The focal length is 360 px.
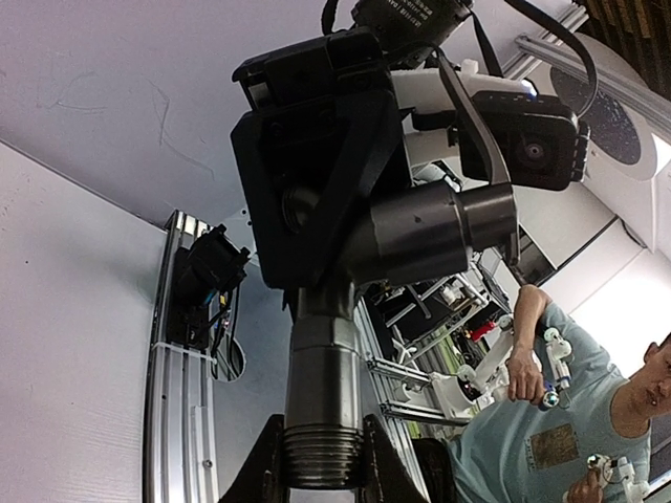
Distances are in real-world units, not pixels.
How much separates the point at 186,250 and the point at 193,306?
0.13 m

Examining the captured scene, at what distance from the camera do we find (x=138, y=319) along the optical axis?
47.5 cm

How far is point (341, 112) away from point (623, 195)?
454.6 cm

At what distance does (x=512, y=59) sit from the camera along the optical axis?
0.57 metres

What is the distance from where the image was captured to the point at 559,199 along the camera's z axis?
4.41 meters

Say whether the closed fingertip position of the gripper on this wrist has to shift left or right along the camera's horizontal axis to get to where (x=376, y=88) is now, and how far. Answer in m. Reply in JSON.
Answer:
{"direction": "right", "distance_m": 0.018}

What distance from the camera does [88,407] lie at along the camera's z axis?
332mm

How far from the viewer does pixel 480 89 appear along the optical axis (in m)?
0.13

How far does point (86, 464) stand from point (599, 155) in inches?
173.34

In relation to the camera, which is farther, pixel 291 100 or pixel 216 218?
pixel 216 218

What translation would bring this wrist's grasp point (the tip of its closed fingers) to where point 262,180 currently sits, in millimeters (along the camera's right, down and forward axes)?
(-21, -73, 20)

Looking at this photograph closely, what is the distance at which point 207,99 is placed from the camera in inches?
21.00

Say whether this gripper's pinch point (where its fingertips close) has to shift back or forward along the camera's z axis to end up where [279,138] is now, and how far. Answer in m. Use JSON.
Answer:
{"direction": "forward", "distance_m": 0.035}

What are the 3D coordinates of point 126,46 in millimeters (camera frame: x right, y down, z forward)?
(-313, -311, 438)

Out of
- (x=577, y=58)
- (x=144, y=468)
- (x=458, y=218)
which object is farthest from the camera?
(x=577, y=58)

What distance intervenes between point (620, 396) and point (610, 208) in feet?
14.35

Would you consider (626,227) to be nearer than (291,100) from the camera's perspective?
No

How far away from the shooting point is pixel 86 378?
1.160 ft

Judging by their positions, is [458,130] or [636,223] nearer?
[458,130]

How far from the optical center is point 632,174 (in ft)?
7.63

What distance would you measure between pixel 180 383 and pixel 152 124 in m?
0.42

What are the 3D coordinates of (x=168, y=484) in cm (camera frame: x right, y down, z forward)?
(-18.7, 28.2, 32.8)

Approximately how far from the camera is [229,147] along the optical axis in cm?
60.2

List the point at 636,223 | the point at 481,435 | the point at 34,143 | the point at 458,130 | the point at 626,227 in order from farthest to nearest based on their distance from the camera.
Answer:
1. the point at 626,227
2. the point at 636,223
3. the point at 481,435
4. the point at 34,143
5. the point at 458,130

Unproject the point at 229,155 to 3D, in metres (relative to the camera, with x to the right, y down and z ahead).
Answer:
(-0.175, -0.162, 0.612)

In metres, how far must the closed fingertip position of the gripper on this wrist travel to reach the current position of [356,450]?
0.02

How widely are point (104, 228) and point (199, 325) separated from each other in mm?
236
